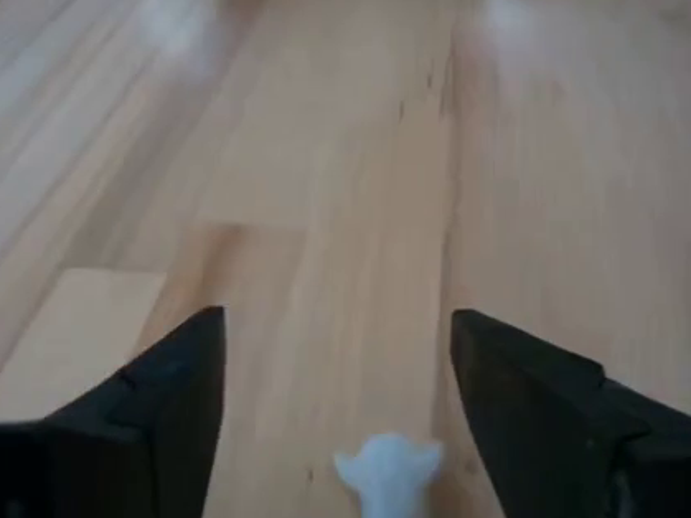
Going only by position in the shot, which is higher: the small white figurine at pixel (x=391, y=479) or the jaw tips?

the jaw tips

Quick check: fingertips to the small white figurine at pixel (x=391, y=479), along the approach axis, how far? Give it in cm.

0.5

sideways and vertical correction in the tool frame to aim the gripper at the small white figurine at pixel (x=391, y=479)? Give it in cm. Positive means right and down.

0.9, 4.2

